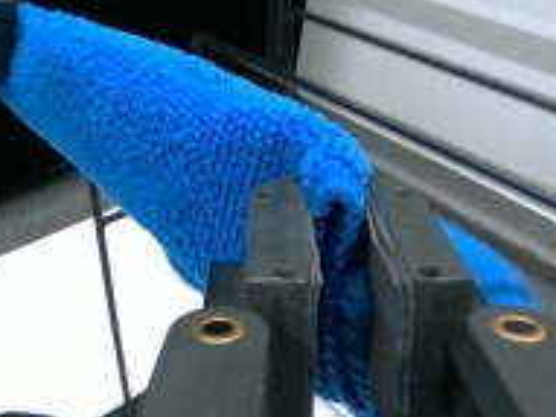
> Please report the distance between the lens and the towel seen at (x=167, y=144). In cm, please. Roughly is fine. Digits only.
13
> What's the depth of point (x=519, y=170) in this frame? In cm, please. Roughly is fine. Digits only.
150
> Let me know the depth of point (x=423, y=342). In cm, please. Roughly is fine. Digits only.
7
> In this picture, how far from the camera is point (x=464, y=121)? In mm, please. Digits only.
1559
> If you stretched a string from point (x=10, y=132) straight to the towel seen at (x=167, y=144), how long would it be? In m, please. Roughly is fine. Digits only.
1.54
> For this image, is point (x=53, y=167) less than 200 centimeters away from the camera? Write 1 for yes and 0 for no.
1
